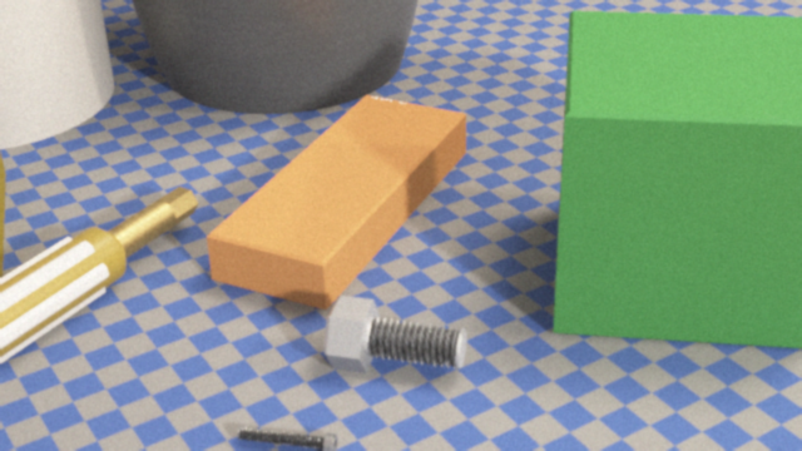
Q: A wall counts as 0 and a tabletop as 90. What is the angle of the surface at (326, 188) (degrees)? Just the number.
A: 90
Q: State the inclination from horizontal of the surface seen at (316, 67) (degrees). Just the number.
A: 77
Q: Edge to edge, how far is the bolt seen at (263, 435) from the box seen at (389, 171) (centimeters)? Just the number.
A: 5
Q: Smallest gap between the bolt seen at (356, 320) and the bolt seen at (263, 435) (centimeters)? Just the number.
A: 2
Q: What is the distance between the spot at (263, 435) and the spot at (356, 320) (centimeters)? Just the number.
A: 4
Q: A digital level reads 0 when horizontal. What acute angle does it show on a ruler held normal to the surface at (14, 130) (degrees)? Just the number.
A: 0
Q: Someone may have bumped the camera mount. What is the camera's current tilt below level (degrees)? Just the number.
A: 32
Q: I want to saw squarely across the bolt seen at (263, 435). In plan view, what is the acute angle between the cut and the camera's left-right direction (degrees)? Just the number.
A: 78
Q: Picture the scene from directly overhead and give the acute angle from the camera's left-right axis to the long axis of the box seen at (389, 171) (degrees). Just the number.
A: 64
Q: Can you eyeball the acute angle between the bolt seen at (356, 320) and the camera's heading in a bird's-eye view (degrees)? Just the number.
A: 75
